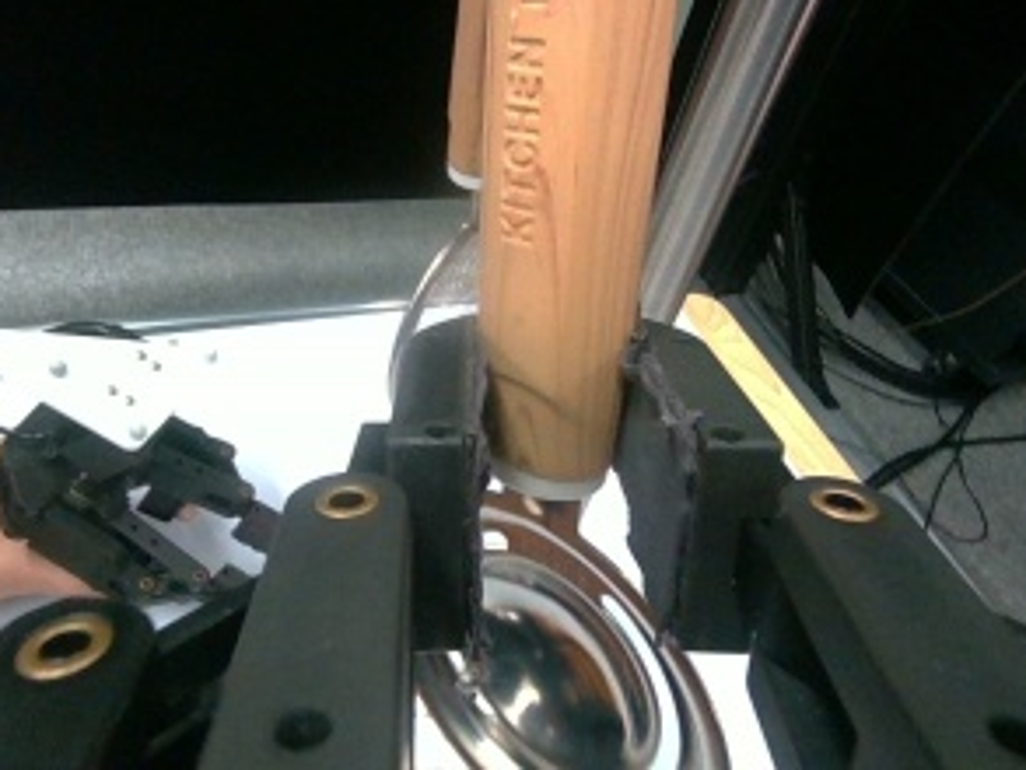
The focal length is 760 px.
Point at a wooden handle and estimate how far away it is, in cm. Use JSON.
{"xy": [583, 15], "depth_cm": 8.5}
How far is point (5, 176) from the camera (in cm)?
121.1
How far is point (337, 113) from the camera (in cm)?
132.1
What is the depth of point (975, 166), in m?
1.387
